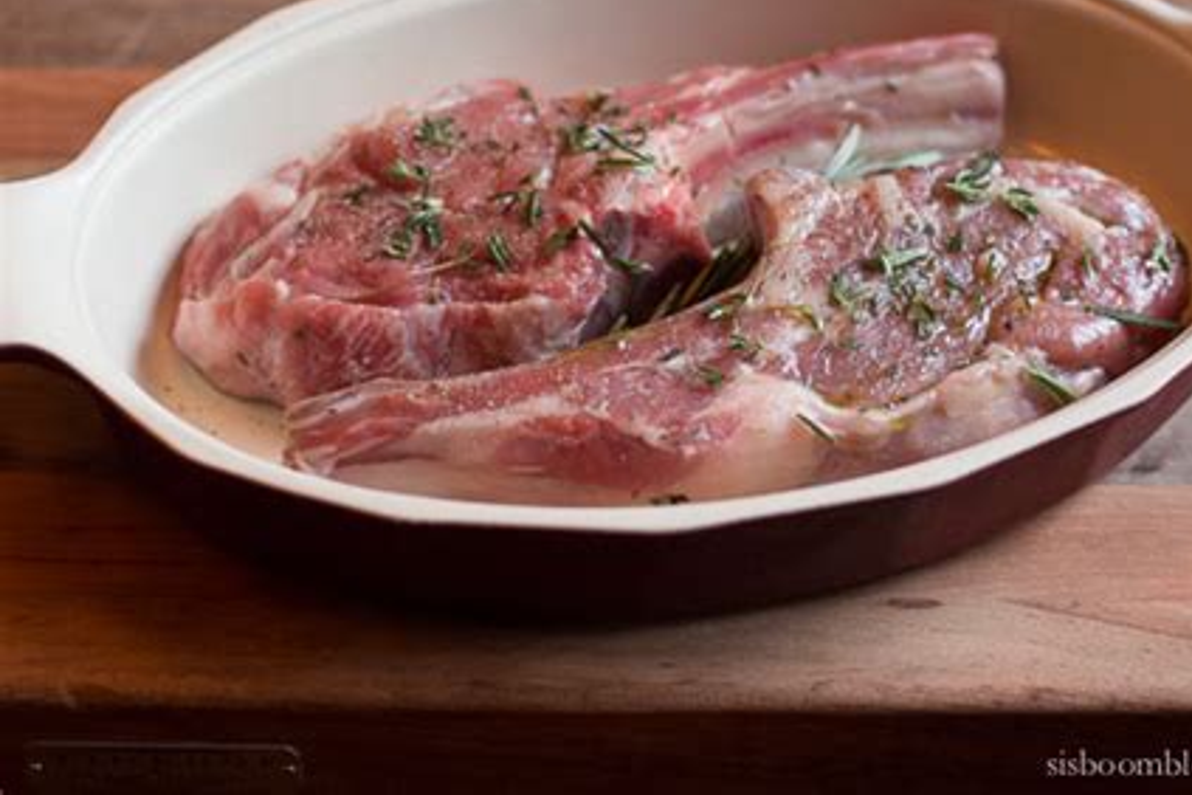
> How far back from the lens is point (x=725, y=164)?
About 67.4 centimeters from the camera.
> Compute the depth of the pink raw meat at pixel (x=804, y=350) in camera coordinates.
About 59.8 centimeters.
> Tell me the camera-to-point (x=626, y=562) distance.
Depth: 54.8 centimeters.
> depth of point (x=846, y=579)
It's 57.3 centimeters away.
